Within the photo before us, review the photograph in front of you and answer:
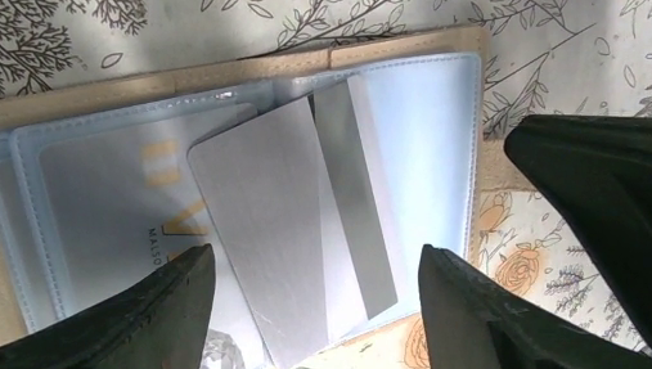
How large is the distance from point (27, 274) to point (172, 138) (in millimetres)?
50

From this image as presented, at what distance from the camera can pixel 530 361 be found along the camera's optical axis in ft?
0.237

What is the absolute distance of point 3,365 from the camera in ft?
0.224

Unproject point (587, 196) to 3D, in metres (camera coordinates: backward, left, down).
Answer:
(-0.163, -0.077, 0.003)

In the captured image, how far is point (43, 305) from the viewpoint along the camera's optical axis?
0.142m

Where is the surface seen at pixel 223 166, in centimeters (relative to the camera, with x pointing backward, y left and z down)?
(-14.8, 2.8, -0.5)

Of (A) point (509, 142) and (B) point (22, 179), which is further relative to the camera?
(A) point (509, 142)

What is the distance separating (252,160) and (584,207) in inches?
3.95

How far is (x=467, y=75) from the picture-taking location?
0.182 meters

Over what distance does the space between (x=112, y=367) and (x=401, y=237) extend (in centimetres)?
12.8

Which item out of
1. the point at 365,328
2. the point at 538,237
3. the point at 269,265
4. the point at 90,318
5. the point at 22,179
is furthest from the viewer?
the point at 538,237

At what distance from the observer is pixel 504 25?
186mm

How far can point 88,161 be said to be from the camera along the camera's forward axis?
134 millimetres

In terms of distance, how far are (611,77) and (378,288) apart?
12.8 centimetres

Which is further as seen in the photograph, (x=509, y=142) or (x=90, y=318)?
(x=509, y=142)

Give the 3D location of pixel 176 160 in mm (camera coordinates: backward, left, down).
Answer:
(-143, 39, -6)

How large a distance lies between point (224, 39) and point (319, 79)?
1.14 inches

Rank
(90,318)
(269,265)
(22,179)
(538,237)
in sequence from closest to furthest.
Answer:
(90,318)
(22,179)
(269,265)
(538,237)

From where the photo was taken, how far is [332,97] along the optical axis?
0.524 ft

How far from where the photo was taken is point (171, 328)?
0.351 feet

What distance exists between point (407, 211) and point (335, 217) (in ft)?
0.096

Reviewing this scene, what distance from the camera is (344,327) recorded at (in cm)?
19.4

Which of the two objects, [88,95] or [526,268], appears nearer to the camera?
[88,95]
